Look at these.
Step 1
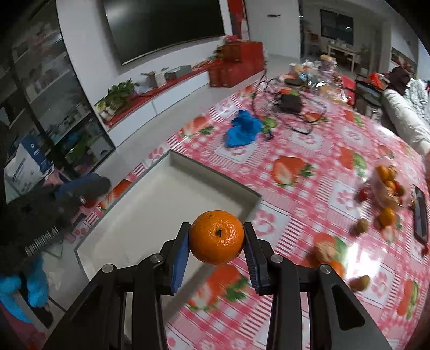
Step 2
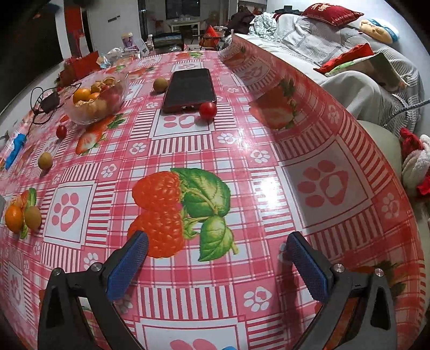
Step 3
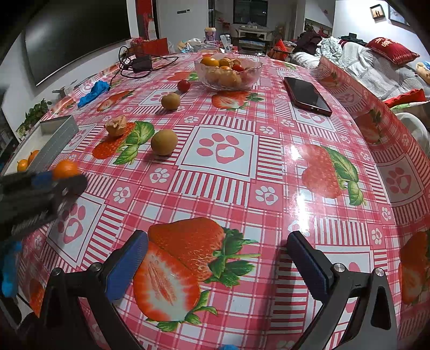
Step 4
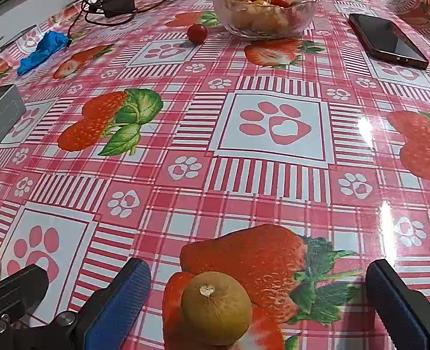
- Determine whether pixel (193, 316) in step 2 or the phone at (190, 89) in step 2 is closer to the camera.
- Pixel (193, 316) in step 2.
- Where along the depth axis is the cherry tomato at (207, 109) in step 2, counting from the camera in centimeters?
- Approximately 17.4 centimeters.
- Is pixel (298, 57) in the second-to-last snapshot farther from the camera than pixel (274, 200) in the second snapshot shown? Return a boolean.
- True
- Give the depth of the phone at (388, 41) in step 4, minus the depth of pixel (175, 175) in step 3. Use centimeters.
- 10.3 centimeters.
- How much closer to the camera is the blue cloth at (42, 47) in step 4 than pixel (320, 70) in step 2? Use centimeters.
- 25.7 centimeters.
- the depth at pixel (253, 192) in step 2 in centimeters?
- Approximately 13.2 centimeters.
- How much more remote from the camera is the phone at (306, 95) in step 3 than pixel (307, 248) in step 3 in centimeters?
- Approximately 16.5 centimeters.
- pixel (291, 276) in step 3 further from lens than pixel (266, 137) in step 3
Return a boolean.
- False
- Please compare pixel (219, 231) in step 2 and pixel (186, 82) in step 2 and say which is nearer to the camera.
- Pixel (219, 231) in step 2.
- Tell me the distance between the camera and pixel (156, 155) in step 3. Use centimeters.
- Approximately 15.9 centimeters.
